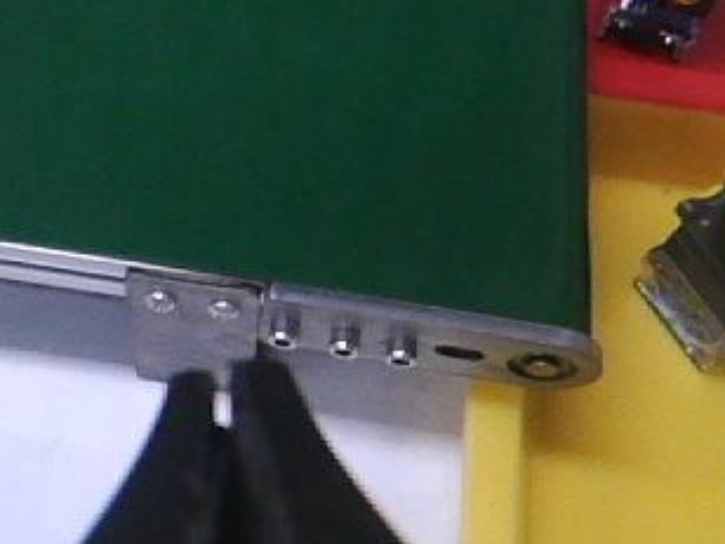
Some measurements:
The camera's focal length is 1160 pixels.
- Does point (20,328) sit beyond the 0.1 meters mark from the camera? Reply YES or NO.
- YES
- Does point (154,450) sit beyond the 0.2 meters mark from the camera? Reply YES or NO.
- NO
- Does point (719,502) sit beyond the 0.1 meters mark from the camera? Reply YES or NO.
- YES
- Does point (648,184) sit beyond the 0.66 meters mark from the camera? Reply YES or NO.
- NO
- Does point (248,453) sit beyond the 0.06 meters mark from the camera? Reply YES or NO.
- YES
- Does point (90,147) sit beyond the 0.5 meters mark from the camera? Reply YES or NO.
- NO
